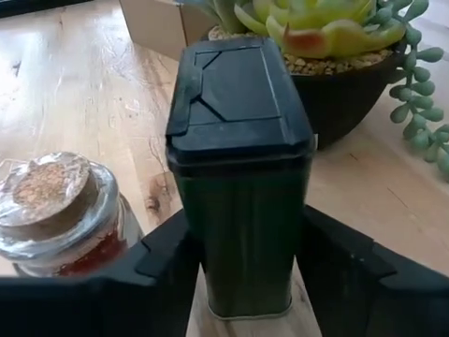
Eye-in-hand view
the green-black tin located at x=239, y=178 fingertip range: 4.6 centimetres
